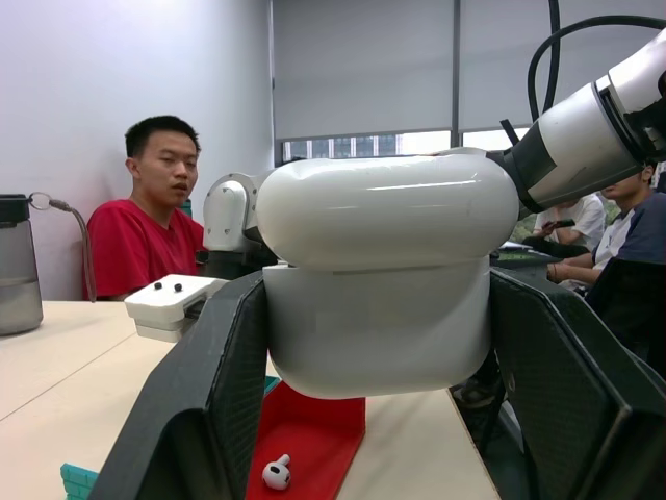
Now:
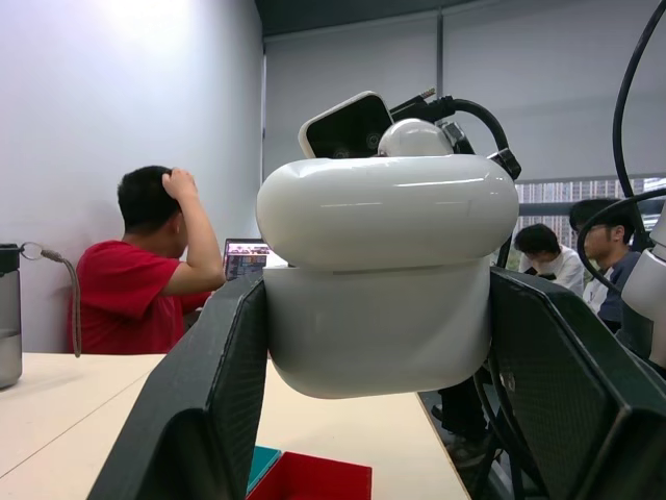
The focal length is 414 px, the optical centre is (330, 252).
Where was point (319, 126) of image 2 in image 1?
moved
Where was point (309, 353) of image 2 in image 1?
moved
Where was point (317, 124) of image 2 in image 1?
moved
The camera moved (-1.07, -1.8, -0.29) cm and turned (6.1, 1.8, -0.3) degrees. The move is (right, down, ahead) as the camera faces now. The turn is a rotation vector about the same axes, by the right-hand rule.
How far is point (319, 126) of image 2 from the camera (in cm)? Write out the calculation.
Match in image 1: it moved, so can't triangulate
Estimated depth ≈ 22.2 cm
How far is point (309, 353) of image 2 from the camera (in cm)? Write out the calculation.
Match in image 1: it moved, so can't triangulate
Estimated depth ≈ 9.1 cm
